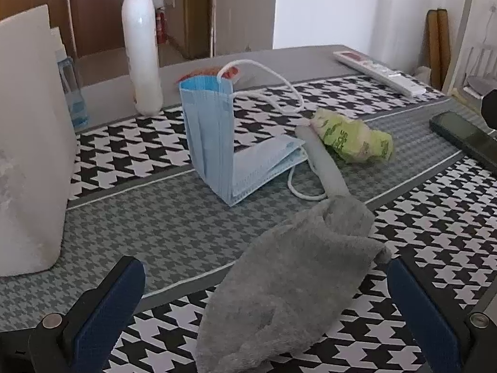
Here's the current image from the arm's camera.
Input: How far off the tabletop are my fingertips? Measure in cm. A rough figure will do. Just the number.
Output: 6
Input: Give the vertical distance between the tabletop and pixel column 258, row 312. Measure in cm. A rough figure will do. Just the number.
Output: 2
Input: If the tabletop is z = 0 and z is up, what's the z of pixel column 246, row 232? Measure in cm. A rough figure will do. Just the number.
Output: 0
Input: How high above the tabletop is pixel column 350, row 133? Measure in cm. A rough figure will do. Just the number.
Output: 3
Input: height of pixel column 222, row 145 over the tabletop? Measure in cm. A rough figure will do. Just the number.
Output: 5
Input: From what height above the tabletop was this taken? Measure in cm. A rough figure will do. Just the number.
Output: 17
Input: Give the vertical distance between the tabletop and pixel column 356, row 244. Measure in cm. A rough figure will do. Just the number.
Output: 3
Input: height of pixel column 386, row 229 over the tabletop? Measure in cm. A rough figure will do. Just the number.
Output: 0
